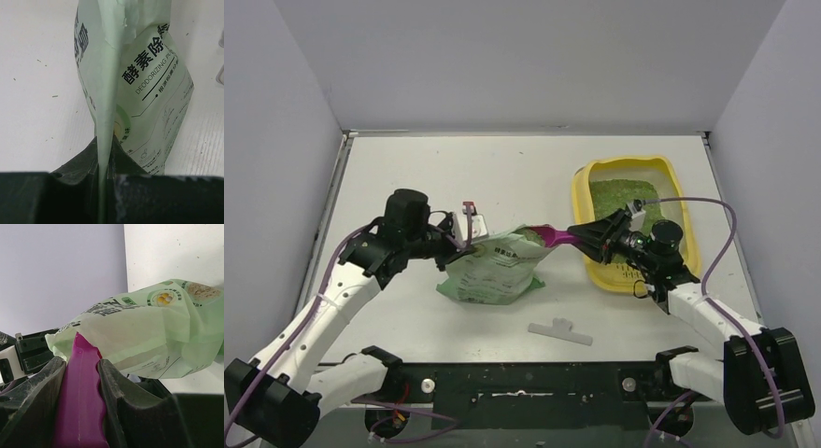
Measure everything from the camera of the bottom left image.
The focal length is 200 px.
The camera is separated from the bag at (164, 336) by 0.230 m.
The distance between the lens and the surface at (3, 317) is 0.754 m.
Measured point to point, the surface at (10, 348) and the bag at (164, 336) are 0.260 m apart.
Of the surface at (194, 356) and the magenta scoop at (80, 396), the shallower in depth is the magenta scoop at (80, 396).
